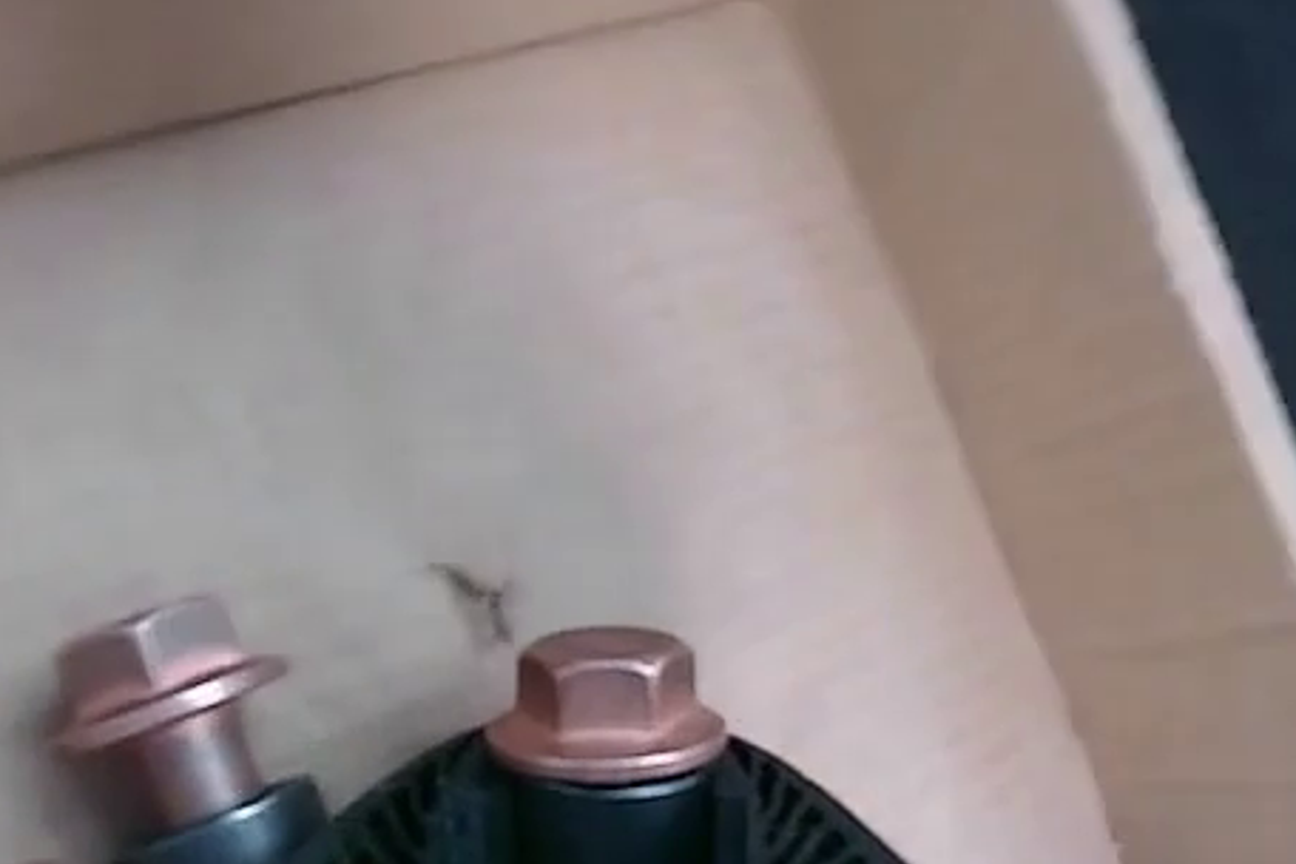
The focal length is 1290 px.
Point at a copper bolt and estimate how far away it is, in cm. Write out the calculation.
Location: (154, 683)
Edges: (84, 752), (286, 668)
Size in the image = √((286 − 84)² + (752 − 668)²) = 219 px
Physical size ≈ 2.1 cm
Depth = focal length × physical size / size in the image = 1290 × 2.1 / 219 = 12.4 cm
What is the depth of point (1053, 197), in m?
0.153
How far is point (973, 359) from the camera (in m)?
0.172
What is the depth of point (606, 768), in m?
0.115
